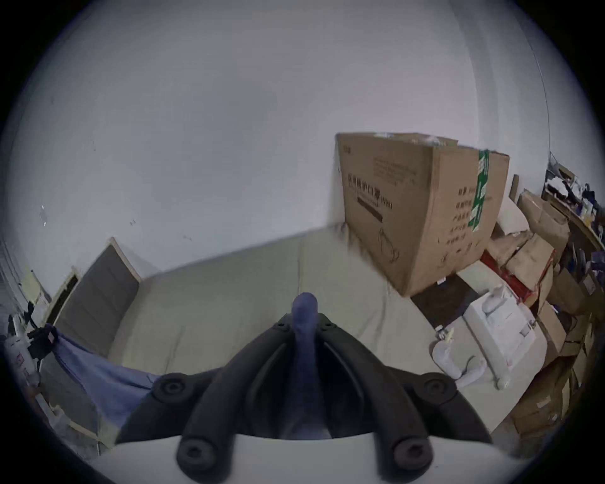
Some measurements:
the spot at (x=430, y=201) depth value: 35.0 cm.
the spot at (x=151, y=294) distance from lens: 79.5 cm.
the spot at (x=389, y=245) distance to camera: 59.6 cm.
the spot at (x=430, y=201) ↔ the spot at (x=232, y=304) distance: 76.4 cm.
